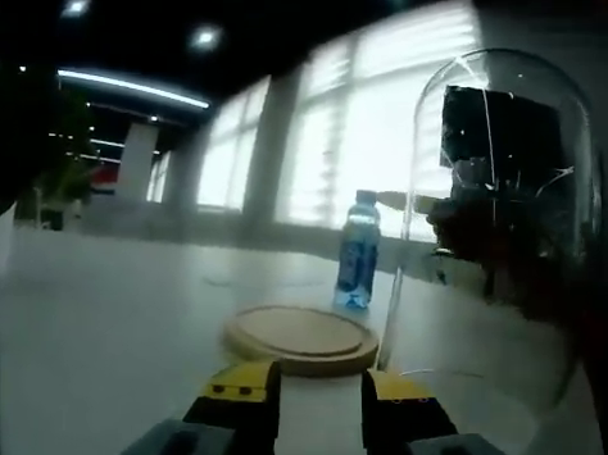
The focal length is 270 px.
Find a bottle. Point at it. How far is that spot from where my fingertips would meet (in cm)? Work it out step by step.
Where the fingertips would meet: at (326, 355), depth: about 12.4 cm
Bottle: at (361, 230), depth: about 47.3 cm
Ahead = object depth - fingertip depth = 47.3 - 12.4 = 34.9 cm
Right of the fingertips: about 5.3 cm
Down from the fingertips: about -8.7 cm
Total distance = sqrt(ahead^2 + right^2 + down^2) = sqrt(34.9^2 + 5.3^2 + (-8.7)^2) = 36.4 cm
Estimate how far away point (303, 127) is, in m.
2.172
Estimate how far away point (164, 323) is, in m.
0.266
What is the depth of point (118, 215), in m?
0.813
